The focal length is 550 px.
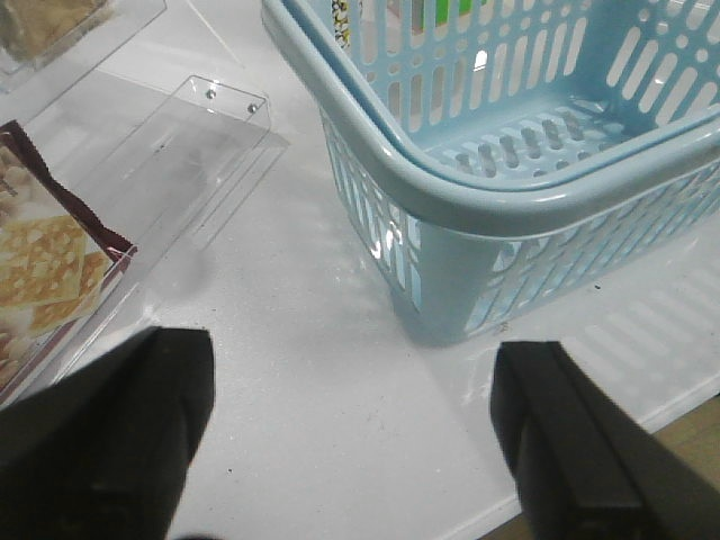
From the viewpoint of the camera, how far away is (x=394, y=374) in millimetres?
359

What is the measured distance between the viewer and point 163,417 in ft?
0.278

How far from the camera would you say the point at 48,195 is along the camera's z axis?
336mm

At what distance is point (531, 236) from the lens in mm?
208

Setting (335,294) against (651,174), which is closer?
(651,174)

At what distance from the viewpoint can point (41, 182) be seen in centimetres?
33.2

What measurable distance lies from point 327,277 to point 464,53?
7.65 inches

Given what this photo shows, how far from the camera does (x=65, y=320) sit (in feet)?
1.180

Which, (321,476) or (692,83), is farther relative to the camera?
(692,83)

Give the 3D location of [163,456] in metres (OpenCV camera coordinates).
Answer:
(-0.029, 0.031, 0.082)

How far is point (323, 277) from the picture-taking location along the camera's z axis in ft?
1.321

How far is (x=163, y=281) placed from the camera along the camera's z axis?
1.327ft

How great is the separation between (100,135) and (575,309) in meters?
0.423

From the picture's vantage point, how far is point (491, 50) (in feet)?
1.387

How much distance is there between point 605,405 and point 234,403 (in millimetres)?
297

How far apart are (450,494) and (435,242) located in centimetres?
15.4

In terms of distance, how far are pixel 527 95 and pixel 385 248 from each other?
0.714 feet

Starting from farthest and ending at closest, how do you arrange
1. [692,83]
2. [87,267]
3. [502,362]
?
[692,83]
[87,267]
[502,362]

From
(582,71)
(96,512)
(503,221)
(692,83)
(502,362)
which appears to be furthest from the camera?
(582,71)

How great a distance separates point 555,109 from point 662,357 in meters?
0.232

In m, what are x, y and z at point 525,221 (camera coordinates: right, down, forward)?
(0.060, -0.009, 0.202)

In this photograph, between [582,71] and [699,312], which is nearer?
[699,312]

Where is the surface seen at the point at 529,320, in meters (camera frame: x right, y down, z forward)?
(0.115, 0.051, 0.379)
